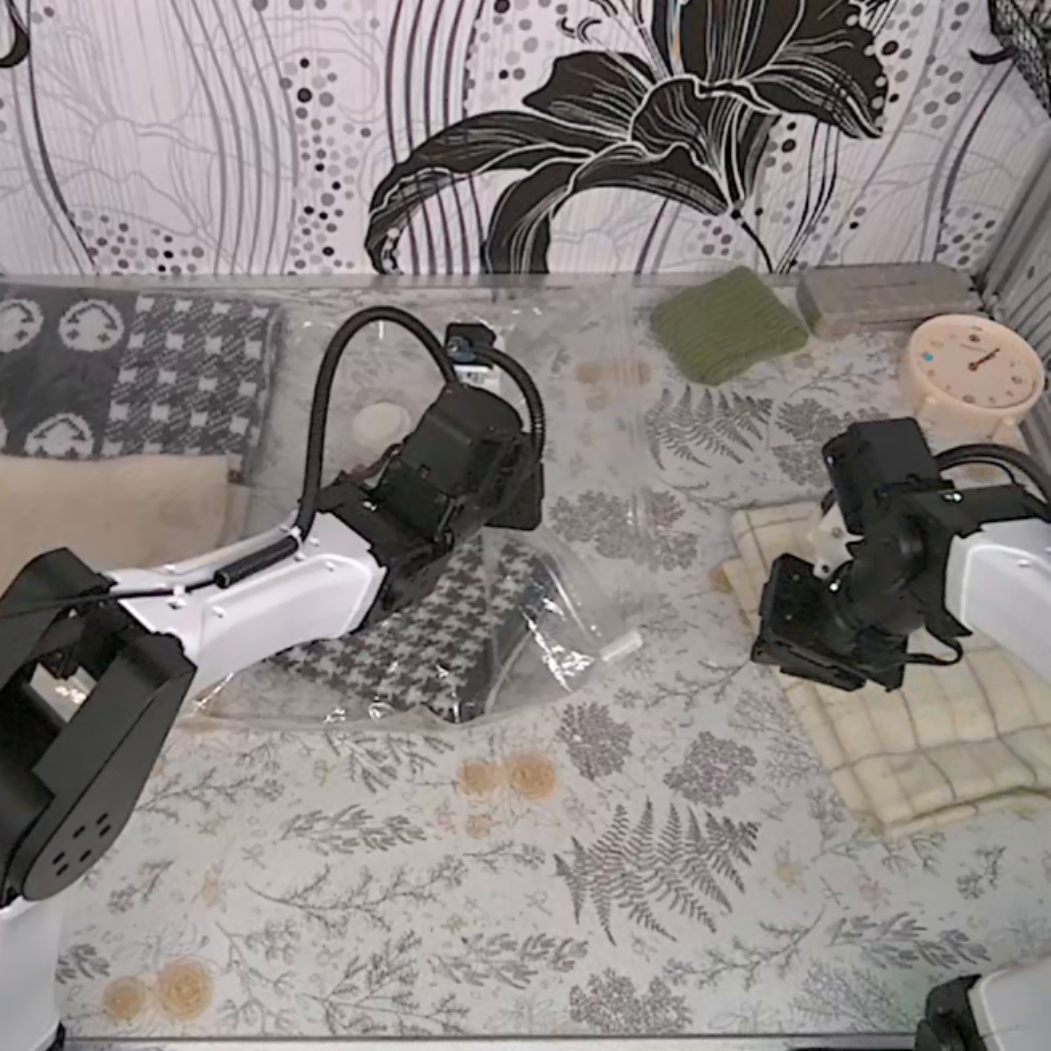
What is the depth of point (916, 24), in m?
1.05
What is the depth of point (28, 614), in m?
0.52
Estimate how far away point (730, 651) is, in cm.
96.8
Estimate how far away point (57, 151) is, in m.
1.15
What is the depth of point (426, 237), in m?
1.24
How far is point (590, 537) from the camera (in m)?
1.03
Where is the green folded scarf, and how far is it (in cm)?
(715, 327), 114.9 cm
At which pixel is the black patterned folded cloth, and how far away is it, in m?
(26, 372), 1.134 m
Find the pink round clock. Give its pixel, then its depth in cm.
(968, 362), 112.8 cm
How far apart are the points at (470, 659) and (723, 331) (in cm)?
44.4
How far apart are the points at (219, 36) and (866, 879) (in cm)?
86.3
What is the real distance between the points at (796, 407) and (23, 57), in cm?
79.6
